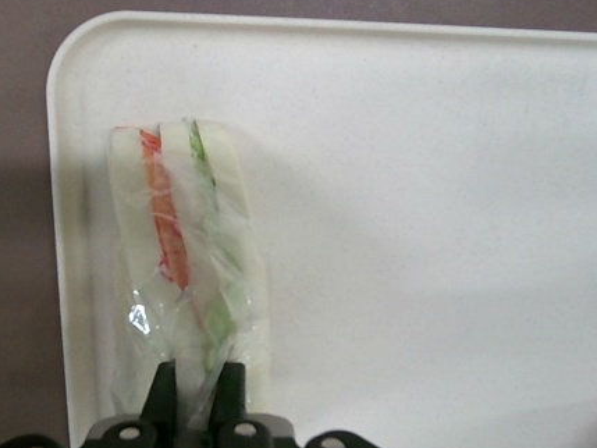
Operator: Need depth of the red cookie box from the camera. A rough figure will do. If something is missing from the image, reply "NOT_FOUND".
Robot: NOT_FOUND
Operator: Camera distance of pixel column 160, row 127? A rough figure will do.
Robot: roughly 22 centimetres
